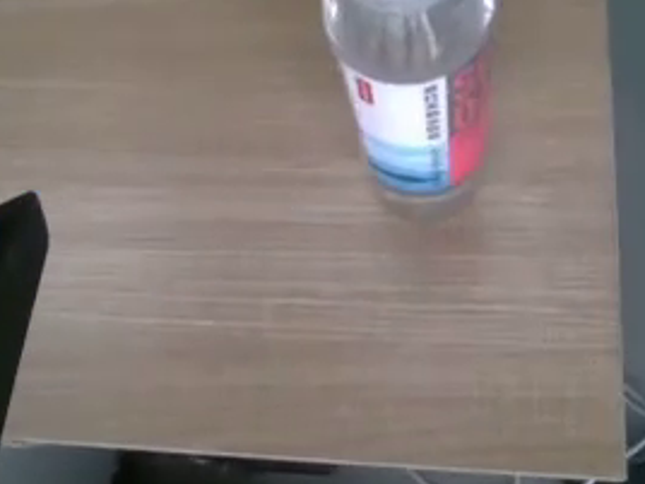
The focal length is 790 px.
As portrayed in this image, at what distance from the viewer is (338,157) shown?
0.422 metres

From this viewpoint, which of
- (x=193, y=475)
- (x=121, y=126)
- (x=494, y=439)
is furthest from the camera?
(x=193, y=475)

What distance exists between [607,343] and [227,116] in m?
0.230

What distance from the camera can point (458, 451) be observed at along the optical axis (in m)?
0.368

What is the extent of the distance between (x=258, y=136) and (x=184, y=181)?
4.8 cm

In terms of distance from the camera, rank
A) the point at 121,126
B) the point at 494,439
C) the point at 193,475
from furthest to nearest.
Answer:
1. the point at 193,475
2. the point at 121,126
3. the point at 494,439

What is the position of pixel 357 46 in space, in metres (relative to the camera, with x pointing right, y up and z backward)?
(0.010, 0.057, -0.234)

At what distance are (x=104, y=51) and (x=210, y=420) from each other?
0.230 metres

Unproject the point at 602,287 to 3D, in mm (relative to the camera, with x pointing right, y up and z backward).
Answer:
(132, -22, -379)

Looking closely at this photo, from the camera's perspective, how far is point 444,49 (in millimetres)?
235

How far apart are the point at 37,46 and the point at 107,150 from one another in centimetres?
9.0

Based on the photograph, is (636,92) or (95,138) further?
(636,92)

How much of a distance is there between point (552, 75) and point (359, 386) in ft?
0.615

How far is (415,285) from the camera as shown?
1.294 feet

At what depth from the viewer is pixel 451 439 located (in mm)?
370

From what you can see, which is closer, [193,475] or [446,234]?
[446,234]

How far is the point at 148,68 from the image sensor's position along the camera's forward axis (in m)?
0.460

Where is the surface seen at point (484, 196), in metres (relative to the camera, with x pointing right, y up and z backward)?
(0.081, 0.023, -0.402)

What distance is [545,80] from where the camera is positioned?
414 mm

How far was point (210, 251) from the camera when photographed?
419mm

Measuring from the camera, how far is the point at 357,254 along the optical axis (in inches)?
15.90

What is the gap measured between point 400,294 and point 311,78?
0.133m
